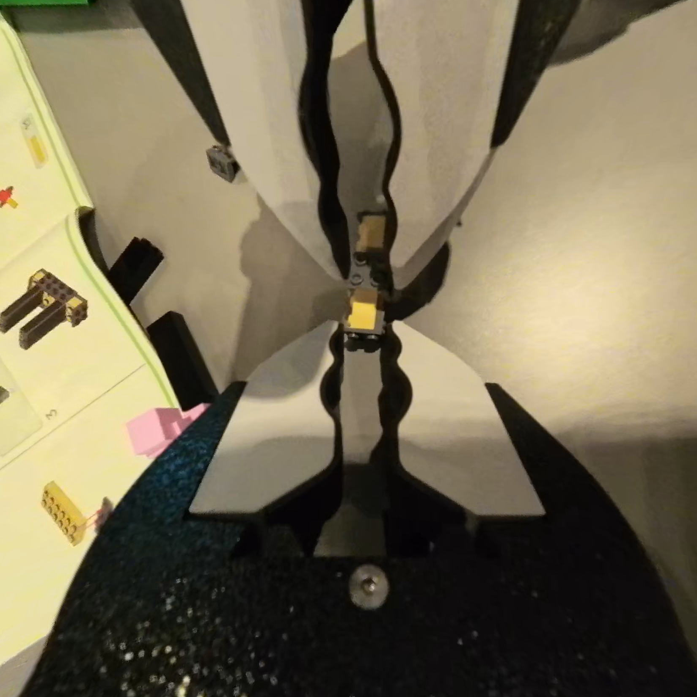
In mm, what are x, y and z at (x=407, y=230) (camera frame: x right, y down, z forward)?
(17, -34, 98)

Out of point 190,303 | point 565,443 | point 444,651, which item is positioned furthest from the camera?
point 190,303

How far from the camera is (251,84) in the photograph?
0.08m

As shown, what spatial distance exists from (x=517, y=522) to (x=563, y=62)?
191 mm

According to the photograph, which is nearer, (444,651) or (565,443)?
(444,651)

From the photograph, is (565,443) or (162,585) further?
(565,443)

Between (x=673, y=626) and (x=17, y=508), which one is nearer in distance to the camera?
(x=673, y=626)

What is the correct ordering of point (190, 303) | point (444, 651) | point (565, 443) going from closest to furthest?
1. point (444, 651)
2. point (565, 443)
3. point (190, 303)

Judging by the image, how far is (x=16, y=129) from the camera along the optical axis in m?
0.24

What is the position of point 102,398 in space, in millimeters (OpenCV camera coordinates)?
(-124, 25, 179)

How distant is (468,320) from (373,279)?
0.04 meters

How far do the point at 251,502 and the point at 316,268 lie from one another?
0.12 meters

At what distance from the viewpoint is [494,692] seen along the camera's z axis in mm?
40

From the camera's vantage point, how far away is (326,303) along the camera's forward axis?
0.520 feet

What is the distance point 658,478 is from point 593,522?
0.08 m

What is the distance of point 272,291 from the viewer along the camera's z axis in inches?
6.58

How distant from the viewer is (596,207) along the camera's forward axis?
13.3cm

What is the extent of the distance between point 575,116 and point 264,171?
0.14 m

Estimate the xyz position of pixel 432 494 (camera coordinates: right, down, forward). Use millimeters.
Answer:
(17, 28, 66)

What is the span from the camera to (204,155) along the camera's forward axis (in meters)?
0.19

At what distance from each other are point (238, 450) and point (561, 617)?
6.3 cm

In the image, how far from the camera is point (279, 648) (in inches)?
1.74

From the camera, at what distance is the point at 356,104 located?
17.2 centimetres
